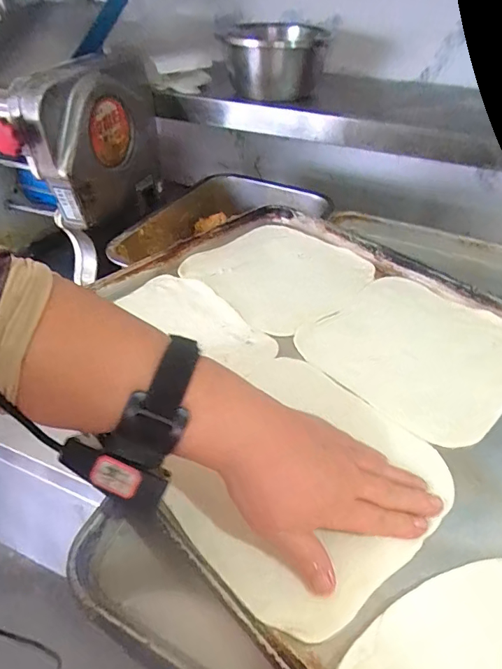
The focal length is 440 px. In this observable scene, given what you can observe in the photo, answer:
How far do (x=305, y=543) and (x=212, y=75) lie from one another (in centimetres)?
83.1

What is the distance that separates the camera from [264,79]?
2.454ft

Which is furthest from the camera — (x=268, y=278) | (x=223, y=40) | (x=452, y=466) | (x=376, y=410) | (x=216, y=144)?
(x=216, y=144)

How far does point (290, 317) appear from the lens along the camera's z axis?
488 millimetres

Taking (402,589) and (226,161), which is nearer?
(402,589)

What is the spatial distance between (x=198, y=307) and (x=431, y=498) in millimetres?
294

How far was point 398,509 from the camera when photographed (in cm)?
31.1

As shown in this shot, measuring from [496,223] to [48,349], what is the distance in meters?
0.99

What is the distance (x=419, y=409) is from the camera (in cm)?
40.0

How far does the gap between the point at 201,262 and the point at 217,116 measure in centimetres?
33.8

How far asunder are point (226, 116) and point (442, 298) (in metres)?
0.49

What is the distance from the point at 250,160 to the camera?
1.09 m

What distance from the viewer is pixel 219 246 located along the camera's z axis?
1.977 ft

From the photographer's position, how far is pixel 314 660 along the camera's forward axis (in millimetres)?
266

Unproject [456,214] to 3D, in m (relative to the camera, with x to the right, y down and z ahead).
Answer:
(0.471, -0.276, 1.016)

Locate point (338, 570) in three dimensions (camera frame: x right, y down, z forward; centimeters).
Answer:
(5.9, 15.9, 29.9)

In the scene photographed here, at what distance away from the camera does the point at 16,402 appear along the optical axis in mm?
250

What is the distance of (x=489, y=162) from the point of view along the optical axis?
25.28 inches

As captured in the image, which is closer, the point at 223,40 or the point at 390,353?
the point at 390,353

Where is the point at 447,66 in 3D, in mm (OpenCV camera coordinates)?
(372, -508, 842)

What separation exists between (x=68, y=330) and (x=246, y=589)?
20.0 centimetres

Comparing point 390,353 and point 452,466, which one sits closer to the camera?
point 452,466

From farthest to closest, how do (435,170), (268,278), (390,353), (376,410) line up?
(435,170)
(268,278)
(390,353)
(376,410)
